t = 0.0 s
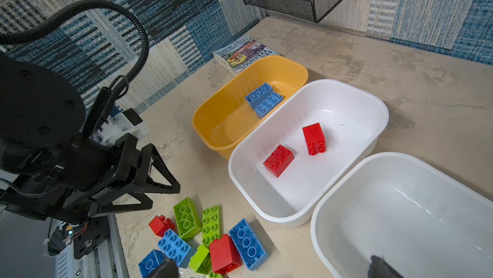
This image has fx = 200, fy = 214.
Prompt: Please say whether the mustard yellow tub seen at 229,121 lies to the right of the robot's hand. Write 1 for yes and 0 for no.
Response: 0

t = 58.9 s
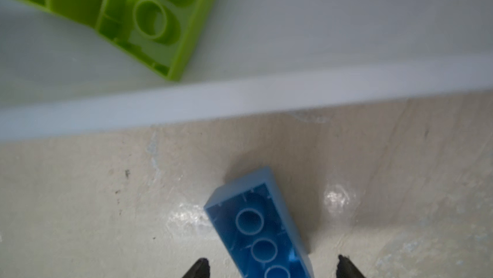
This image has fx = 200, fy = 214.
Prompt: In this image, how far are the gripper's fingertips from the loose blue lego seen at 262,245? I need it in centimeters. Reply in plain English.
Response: From the end effector fingertips to the loose blue lego seen at 262,245 it is 1.2 centimeters.

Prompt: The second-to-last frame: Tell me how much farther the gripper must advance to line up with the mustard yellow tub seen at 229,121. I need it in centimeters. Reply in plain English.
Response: Along the tool axis, the mustard yellow tub seen at 229,121 sits beyond the tool tip by 40.3 centimeters.

